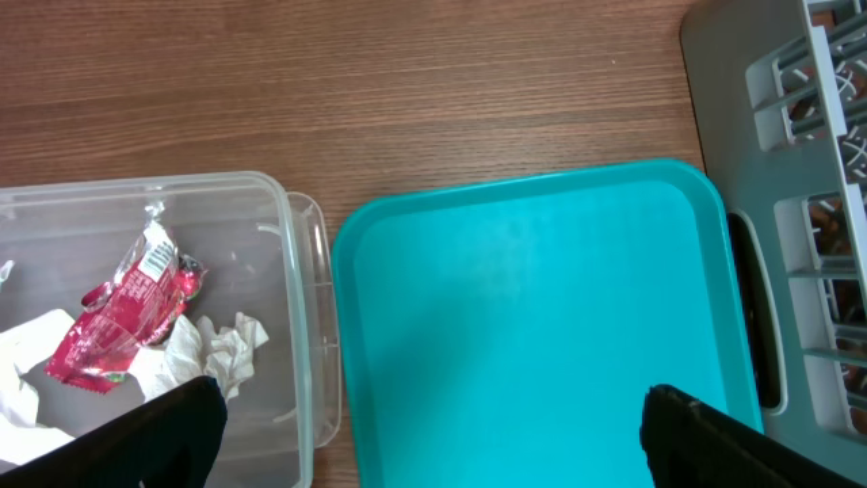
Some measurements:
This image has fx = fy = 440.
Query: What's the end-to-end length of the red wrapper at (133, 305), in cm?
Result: 11.8 cm
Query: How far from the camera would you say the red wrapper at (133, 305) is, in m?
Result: 0.298 m
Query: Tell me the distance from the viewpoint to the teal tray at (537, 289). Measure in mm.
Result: 343 mm
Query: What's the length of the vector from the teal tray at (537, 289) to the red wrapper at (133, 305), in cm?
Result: 28.9 cm
